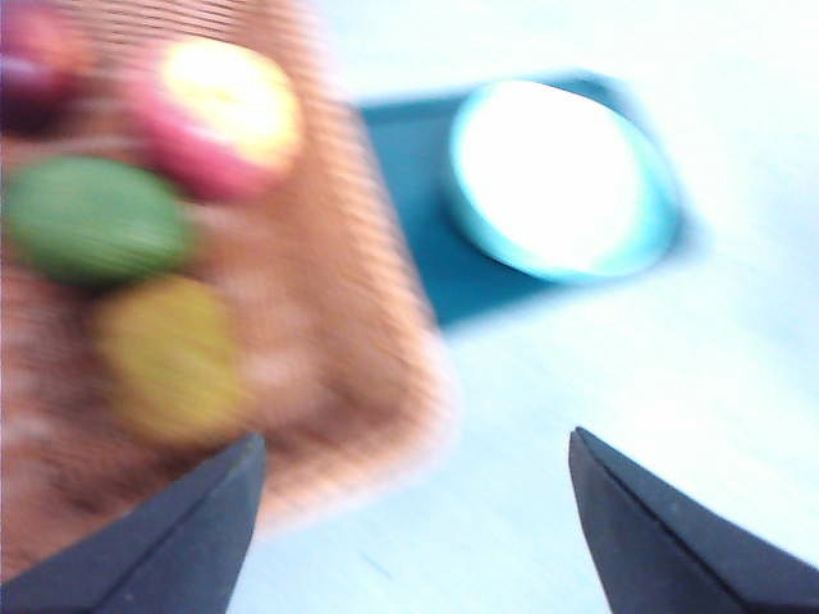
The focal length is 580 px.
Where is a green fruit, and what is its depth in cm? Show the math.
Position in the image: (95, 219)
Opposite edges: (97, 157), (97, 284)
Apparent span = 284 − 157 = 127 px
Physical span ≈ 5.3 cm
Depth = focal length × physical span / apparent span = 580 × 5.3 / 127 = 24.2 cm
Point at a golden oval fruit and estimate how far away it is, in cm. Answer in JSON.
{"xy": [173, 360], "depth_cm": 23.0}
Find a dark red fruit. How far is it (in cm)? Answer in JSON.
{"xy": [33, 63], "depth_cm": 24.8}
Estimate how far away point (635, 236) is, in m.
0.411
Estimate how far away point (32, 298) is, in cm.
26.4
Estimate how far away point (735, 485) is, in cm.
36.9
